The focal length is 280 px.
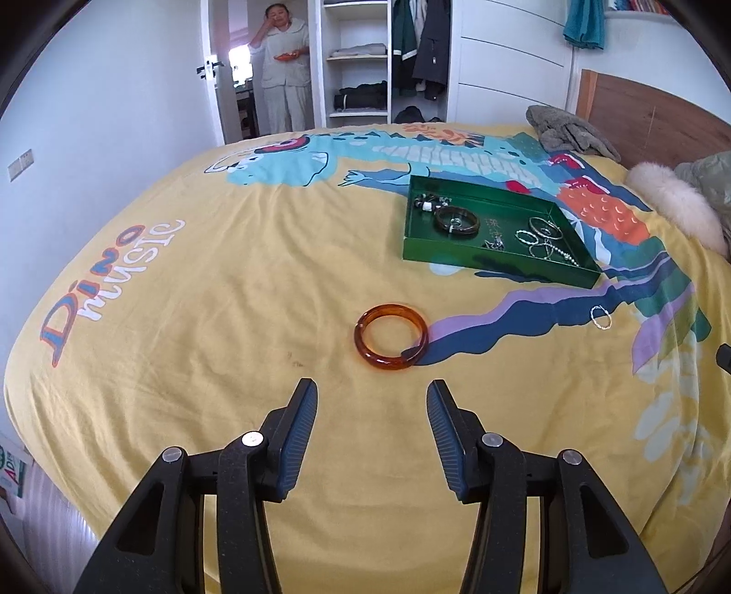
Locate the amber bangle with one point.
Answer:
(391, 337)

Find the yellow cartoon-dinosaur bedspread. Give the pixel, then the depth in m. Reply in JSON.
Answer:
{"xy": [219, 320], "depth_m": 0.293}

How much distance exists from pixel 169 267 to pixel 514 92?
1.764 metres

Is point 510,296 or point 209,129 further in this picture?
point 209,129

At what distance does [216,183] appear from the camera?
58.7 cm

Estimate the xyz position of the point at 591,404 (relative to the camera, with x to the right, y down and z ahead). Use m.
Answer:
(0.231, 0.098, 0.218)

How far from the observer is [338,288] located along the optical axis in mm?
331

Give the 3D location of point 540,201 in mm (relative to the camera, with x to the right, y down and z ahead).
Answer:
(335, -219, 458)

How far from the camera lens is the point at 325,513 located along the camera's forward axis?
17.3 centimetres

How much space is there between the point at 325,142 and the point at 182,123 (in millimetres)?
1713

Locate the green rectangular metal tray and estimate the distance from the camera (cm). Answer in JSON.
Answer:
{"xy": [498, 265], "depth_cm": 34.2}

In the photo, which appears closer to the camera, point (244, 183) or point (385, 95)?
point (244, 183)

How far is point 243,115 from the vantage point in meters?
2.713

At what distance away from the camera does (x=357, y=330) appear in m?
0.286

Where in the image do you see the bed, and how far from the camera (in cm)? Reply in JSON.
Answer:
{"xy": [206, 297], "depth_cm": 31.9}

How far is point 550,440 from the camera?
200mm

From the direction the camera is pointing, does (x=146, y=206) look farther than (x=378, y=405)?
Yes

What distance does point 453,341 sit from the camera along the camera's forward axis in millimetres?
280

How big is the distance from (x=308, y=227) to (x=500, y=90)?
4.988 feet

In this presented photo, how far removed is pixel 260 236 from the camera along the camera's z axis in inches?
15.97

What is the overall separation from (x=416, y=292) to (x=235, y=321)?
0.212 metres
